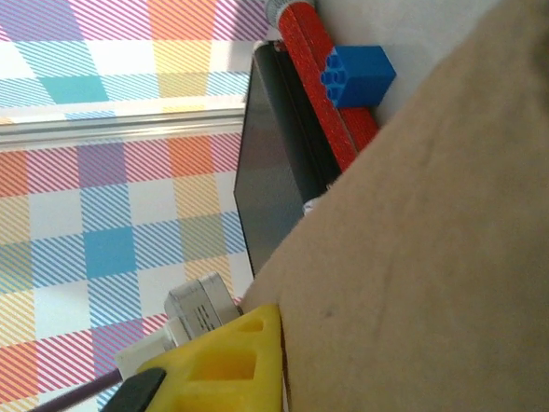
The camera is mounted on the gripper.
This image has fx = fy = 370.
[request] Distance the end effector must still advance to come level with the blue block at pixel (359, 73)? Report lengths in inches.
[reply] About 7.7 inches.
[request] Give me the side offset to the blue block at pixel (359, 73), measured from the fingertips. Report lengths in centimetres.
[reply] Right 5.0 centimetres.
